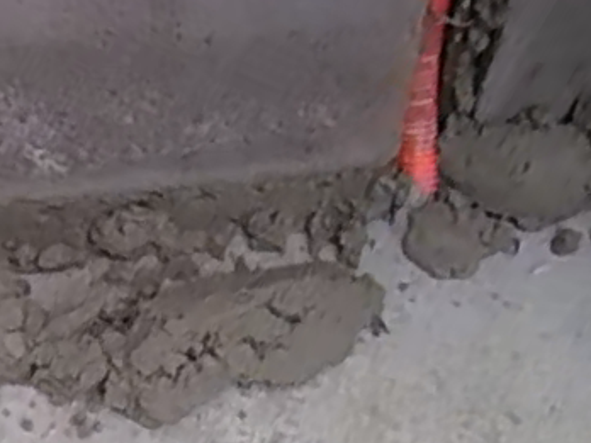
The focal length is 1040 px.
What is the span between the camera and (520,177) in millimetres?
796

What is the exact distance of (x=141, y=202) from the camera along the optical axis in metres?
0.757

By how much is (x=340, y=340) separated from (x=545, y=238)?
0.191 meters

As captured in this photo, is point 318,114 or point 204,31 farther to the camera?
point 318,114

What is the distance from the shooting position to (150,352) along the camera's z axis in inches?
26.01

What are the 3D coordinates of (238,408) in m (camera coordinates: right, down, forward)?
(-0.038, 0.126, 0.691)

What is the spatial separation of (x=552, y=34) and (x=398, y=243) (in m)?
0.181

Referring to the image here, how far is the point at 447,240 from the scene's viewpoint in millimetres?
780

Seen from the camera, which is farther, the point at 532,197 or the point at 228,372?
the point at 532,197

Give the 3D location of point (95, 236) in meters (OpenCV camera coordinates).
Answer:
(-0.147, 0.011, 0.753)

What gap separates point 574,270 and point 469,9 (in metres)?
0.215

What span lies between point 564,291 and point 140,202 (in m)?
0.317

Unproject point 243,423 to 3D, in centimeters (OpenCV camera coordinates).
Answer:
(-3.4, 13.5, 68.6)

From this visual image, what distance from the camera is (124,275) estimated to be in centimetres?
75.9

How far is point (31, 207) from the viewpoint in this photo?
0.748 metres

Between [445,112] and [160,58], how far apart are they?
0.232 meters

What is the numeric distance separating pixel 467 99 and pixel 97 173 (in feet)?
0.908

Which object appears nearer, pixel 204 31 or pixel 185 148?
pixel 204 31

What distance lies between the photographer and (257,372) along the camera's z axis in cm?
69.3

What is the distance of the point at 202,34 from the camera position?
25.98 inches

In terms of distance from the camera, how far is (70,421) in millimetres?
675
